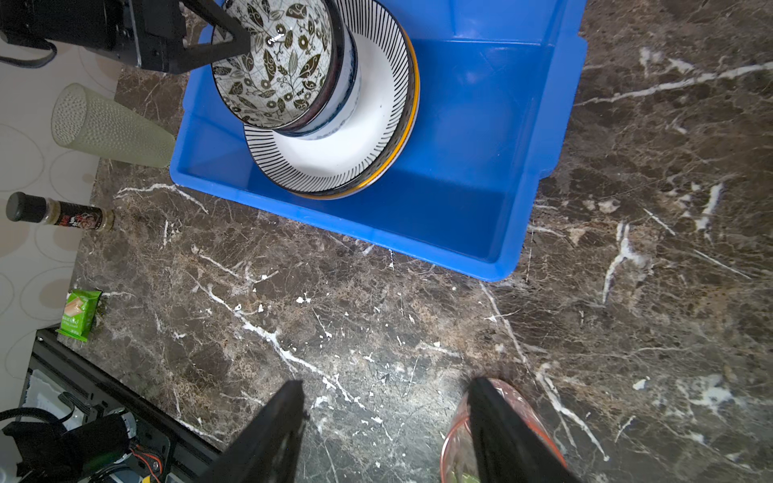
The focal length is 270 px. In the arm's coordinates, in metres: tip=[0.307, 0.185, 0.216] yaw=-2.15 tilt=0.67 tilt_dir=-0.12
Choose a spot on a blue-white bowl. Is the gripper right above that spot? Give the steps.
Blue-white bowl: pixel (347, 100)
Where the gripper would land: (448, 313)
Error right in the picture ≈ -0.078 m
Error up in the picture ≈ 0.190 m
Picture right, in the arm's axes = (cos(yaw), sin(yaw)) = (cos(-2.15), sin(-2.15)) = (-0.547, -0.837)
Picture up, in the arm's axes = (-sin(yaw), cos(yaw)) = (0.837, -0.547)
Move = error right × picture right + error up × picture up = -0.078 × (-0.547, -0.837) + 0.190 × (0.837, -0.547) = (0.202, -0.039) m
Target = tip + move = (0.307, 0.185) + (0.202, -0.039) = (0.509, 0.146) m
Distance to move = √(0.202² + (-0.039)²) = 0.206 m
Lined up (within 0.02 m)? 0.206 ≥ 0.02, so no
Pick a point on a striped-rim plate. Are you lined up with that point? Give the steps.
Striped-rim plate: pixel (355, 142)
Where the gripper would land: (448, 313)
Error right in the picture ≈ -0.092 m
Error up in the picture ≈ 0.175 m
Picture right, in the arm's axes = (cos(yaw), sin(yaw)) = (cos(-2.15), sin(-2.15)) = (-0.547, -0.837)
Picture up, in the arm's axes = (-sin(yaw), cos(yaw)) = (0.837, -0.547)
Move = error right × picture right + error up × picture up = -0.092 × (-0.547, -0.837) + 0.175 × (0.837, -0.547) = (0.197, -0.019) m
Target = tip + move = (0.307, 0.185) + (0.197, -0.019) = (0.504, 0.166) m
Distance to move = √(0.197² + (-0.019)²) = 0.198 m
Lined up (within 0.02 m)? 0.198 ≥ 0.02, so no
